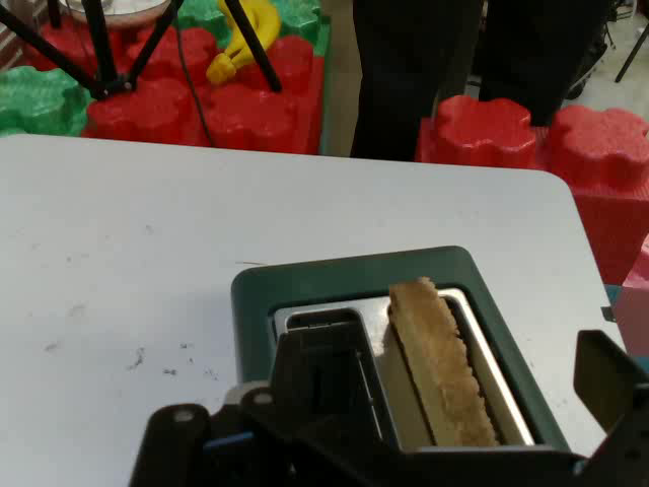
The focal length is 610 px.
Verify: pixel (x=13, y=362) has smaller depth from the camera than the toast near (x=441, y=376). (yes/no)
No.
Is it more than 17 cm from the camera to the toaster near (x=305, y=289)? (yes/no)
Yes.
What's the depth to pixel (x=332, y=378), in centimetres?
Pixel (x=332, y=378) sits about 33.2 cm away.
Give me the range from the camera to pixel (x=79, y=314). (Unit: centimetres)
Its depth is about 51.4 cm.
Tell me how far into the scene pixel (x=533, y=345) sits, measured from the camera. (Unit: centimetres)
Somewhere near 49.8 cm.
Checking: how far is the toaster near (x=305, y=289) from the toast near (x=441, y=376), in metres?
I get 0.102 m.
